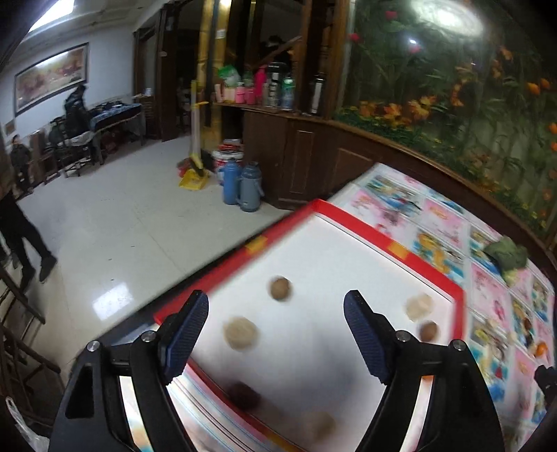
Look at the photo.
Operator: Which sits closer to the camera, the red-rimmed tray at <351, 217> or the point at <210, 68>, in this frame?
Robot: red-rimmed tray at <351, 217>
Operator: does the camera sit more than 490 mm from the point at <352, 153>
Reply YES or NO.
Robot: YES
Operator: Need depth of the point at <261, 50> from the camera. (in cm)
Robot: 143.5
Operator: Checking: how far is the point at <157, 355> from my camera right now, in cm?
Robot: 6.1
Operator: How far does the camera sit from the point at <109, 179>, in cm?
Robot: 189.5
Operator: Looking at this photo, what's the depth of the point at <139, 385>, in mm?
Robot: 43
